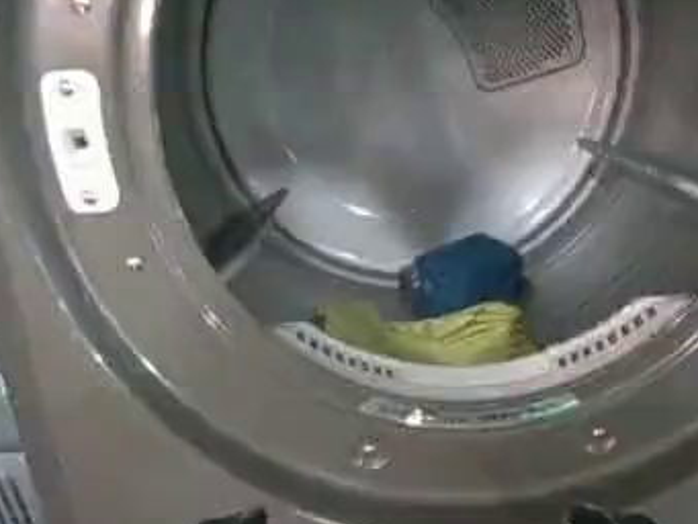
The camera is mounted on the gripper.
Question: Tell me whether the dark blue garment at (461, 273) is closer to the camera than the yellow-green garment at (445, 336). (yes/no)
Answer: No

